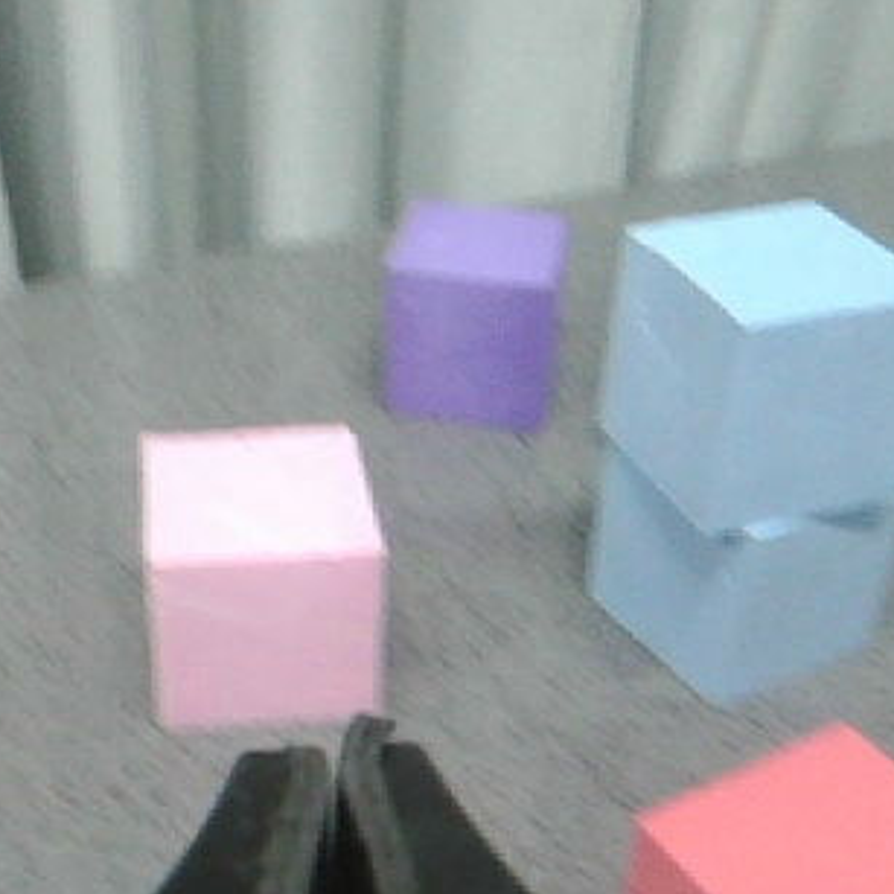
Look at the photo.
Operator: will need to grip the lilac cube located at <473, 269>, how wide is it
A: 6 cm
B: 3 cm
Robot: A
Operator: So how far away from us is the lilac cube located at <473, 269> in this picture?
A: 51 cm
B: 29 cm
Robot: A
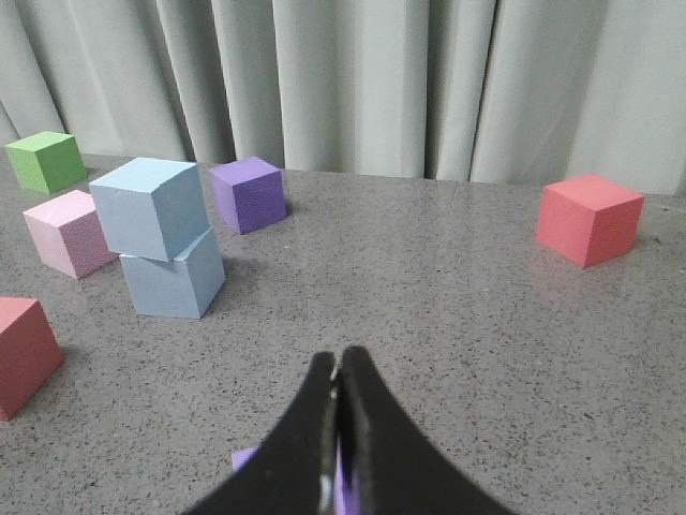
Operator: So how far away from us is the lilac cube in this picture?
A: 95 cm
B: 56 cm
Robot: B
